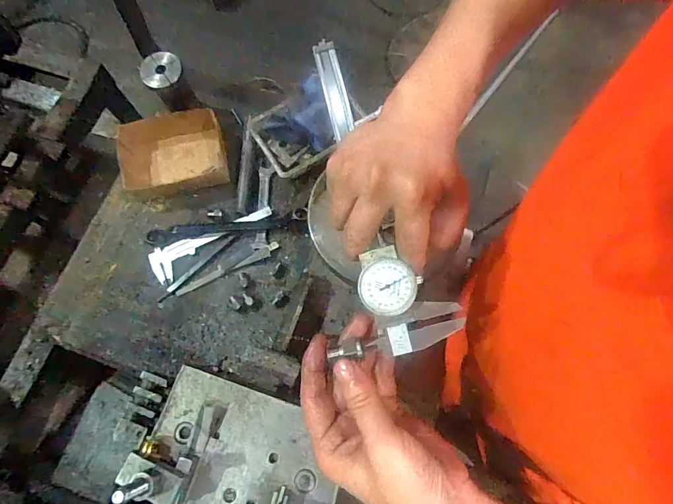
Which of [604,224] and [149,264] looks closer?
[604,224]

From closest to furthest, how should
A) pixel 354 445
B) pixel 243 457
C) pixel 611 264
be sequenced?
pixel 611 264, pixel 354 445, pixel 243 457

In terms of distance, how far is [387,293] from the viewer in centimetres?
26.1

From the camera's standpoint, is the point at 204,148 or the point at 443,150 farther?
the point at 204,148

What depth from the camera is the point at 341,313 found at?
50.1 centimetres

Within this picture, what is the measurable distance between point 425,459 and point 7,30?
0.783 meters

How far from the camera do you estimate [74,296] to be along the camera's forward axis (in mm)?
620

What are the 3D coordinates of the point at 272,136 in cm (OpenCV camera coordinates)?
(-10.6, -19.1, 66.9)

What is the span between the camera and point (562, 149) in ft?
0.919

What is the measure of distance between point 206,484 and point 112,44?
848 millimetres

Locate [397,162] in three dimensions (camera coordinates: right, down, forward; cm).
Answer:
(3.5, -5.2, 23.3)

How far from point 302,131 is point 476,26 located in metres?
0.401

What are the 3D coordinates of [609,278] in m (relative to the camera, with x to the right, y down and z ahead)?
(0.146, 0.014, 0.215)

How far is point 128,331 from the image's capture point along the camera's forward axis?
60.4cm

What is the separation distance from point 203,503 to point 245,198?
431 mm

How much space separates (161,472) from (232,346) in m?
0.267

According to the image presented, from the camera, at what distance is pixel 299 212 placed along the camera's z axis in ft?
2.056

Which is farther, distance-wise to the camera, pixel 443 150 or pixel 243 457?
pixel 243 457

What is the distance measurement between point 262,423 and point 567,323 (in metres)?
0.269

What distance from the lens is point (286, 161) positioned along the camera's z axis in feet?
2.188

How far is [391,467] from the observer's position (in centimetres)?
21.9

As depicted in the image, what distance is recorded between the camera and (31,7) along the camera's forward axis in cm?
73.5

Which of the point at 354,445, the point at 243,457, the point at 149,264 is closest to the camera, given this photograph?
the point at 354,445
